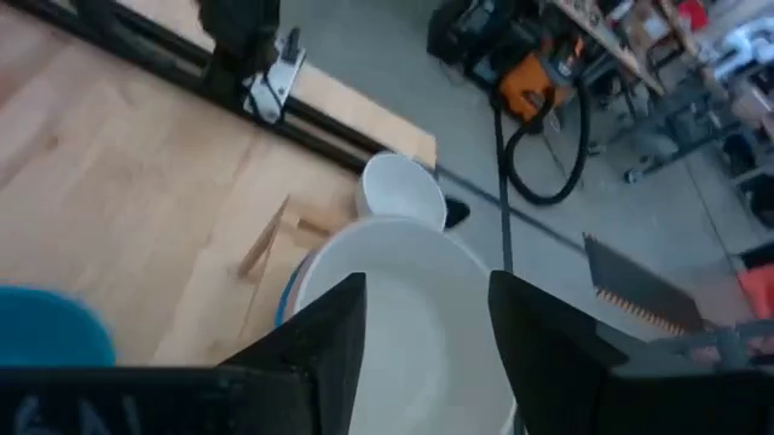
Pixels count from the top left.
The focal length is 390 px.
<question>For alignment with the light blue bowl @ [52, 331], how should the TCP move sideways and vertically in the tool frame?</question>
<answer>29.8 centimeters to the left, 14.9 centimeters down</answer>
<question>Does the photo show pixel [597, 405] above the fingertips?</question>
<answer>no</answer>
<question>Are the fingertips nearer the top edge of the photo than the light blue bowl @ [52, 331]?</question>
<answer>yes</answer>
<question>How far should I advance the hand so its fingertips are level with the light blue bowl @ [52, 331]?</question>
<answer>17.8 centimeters</answer>
